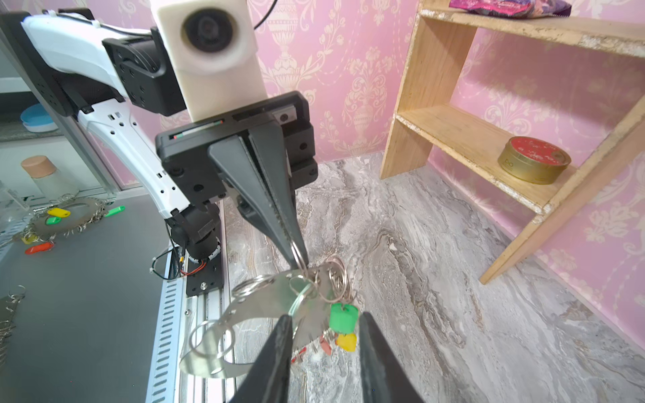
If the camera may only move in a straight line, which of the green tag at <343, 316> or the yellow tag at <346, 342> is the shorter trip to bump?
the green tag
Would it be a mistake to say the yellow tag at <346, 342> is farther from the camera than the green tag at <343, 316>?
no
